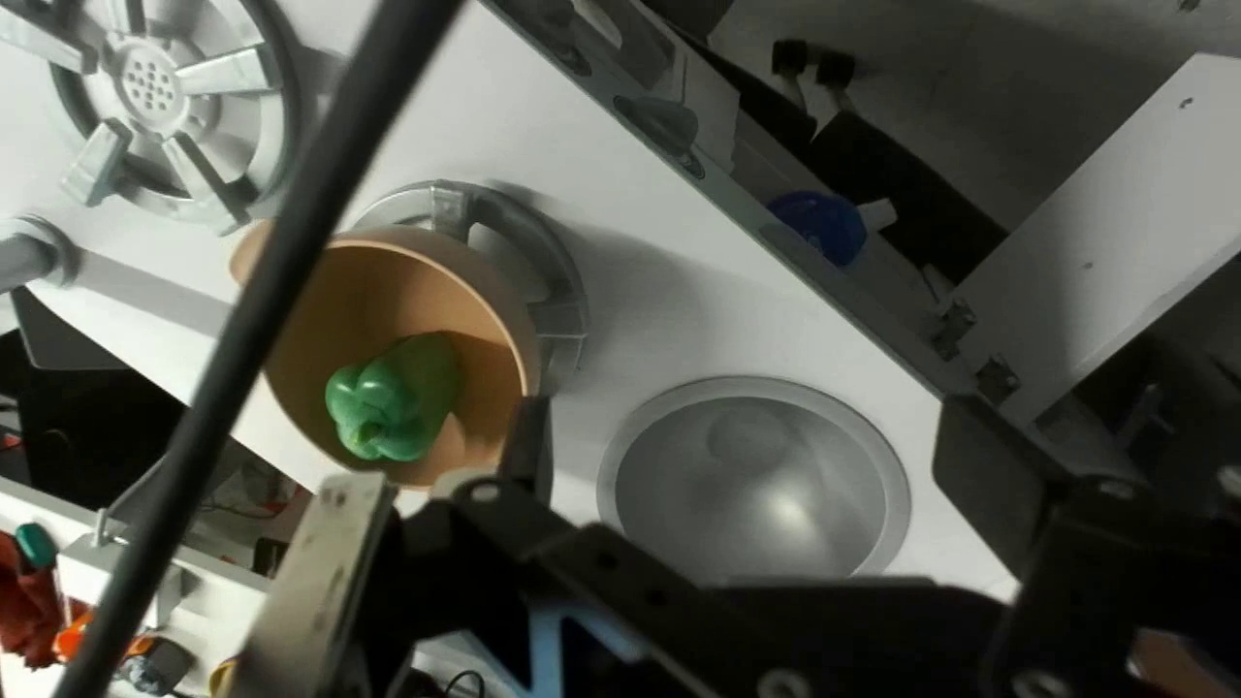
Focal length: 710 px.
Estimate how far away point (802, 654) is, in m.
0.073
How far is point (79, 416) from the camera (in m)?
1.196
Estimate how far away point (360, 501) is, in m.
0.107
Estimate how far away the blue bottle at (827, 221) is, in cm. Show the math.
True size ≈ 7.2 cm
Endpoints: (792, 192), (862, 249)
Size in the image = √((862 − 792)² + (249 − 192)²) = 90 px
Depth = focal length × true size ÷ size in the image = 710 × 7.2 ÷ 90 = 56.8 cm
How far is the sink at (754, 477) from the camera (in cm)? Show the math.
True size ≈ 15.7 cm
Endpoints: (597, 485), (903, 471)
Size in the image = √((903 − 597)² + (485 − 471)²) = 306 px
Depth = focal length × true size ÷ size in the image = 710 × 15.7 ÷ 306 = 36.4 cm
